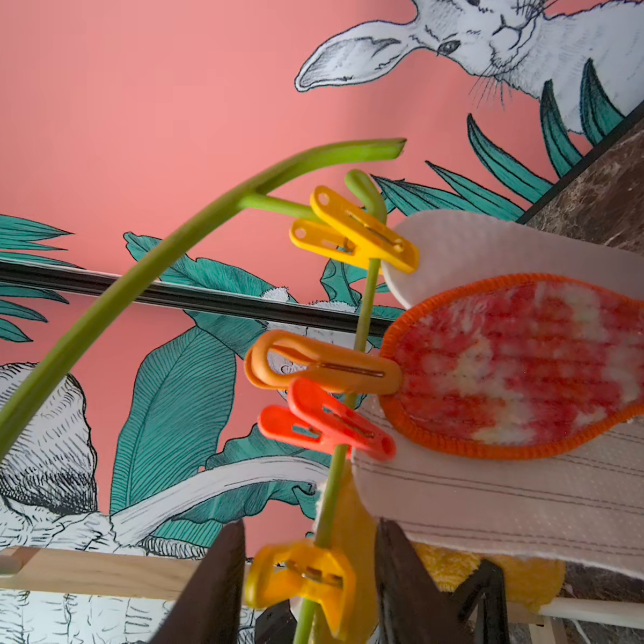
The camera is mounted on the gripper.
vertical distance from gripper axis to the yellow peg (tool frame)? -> Down: 2.7 centimeters.
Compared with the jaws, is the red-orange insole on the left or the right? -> Right.
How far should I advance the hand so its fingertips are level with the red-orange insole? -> 7.4 centimeters.
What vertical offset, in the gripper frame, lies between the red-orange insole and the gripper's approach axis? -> Up: 0.3 centimeters.
